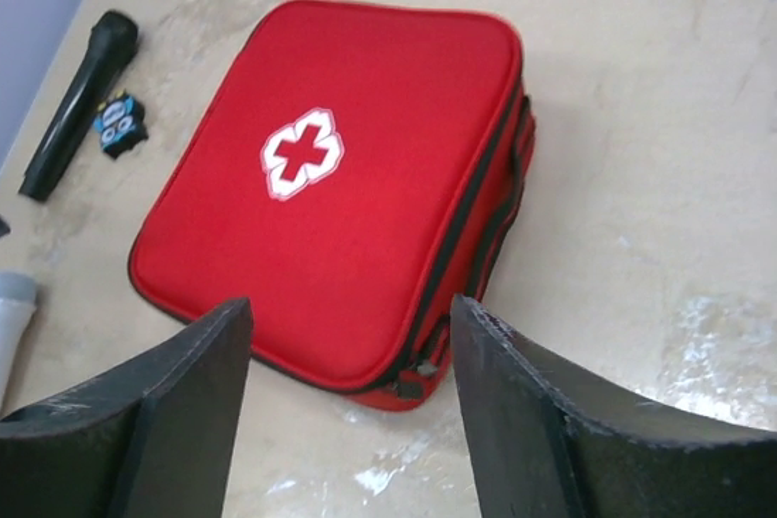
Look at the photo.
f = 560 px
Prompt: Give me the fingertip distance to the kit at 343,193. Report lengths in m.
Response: Around 0.188 m to the kit at 343,193.

